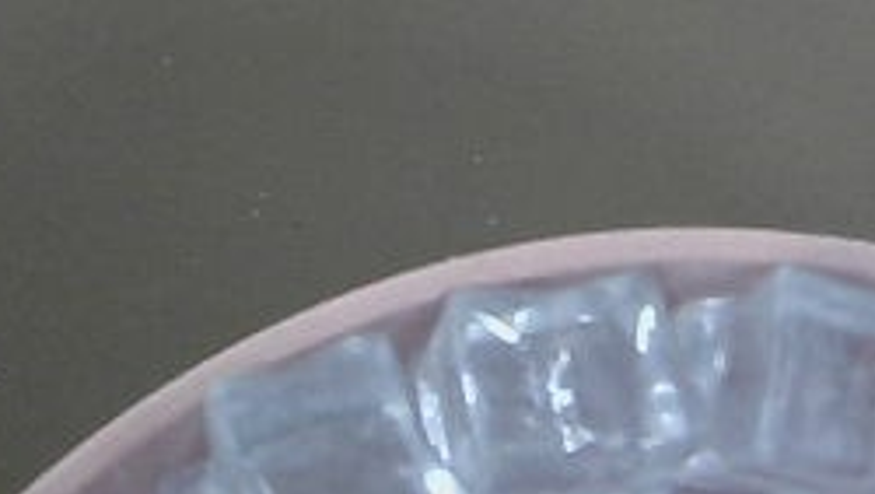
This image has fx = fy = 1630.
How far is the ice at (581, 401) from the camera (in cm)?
17.1
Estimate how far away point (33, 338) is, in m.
0.261
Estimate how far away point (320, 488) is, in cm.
16.9
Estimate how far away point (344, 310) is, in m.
0.173
